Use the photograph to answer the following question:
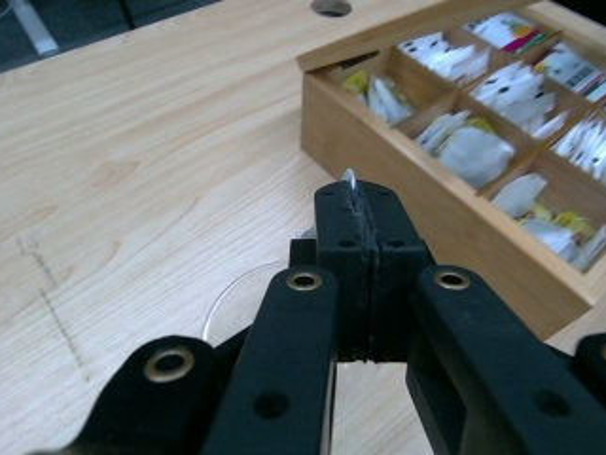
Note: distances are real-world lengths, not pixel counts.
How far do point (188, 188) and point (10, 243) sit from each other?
12.5cm

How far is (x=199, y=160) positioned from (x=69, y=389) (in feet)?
0.612

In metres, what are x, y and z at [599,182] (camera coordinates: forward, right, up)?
(0.238, 0.180, 0.027)

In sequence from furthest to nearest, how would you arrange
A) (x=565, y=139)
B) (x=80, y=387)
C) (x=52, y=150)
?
(x=52, y=150), (x=565, y=139), (x=80, y=387)

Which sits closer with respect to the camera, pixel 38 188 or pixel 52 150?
pixel 38 188

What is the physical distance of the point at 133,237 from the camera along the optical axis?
29.6cm

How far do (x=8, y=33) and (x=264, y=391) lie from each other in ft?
6.587

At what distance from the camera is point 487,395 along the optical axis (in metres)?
0.053

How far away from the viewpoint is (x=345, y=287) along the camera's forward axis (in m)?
0.088

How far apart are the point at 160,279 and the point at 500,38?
0.335 m

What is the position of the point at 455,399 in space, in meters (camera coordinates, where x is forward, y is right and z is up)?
(0.074, 0.028, -0.032)

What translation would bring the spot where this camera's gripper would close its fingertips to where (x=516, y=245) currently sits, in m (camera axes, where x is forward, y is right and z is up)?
(0.102, 0.098, -0.003)

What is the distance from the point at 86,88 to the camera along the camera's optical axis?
15.33 inches

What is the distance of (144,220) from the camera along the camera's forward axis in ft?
1.001

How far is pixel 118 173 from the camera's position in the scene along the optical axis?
330 mm

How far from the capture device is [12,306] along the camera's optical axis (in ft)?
0.868

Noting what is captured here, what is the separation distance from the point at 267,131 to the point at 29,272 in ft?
0.679

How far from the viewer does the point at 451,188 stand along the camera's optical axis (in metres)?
0.233

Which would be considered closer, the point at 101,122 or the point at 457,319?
the point at 457,319

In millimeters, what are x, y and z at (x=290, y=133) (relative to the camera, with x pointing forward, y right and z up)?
(363, -10, 83)

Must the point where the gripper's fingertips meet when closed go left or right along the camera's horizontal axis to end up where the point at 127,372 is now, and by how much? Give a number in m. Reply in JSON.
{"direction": "left", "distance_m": 0.042}

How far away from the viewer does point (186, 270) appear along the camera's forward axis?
282 millimetres

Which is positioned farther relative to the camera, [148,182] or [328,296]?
[148,182]

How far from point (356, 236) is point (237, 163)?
261mm

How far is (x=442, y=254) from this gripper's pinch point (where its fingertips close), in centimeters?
17.5

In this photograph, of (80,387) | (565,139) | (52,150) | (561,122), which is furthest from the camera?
(52,150)

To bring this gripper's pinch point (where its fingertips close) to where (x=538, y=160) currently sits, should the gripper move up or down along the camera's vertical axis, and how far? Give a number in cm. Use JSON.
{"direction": "up", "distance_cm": 5.1}
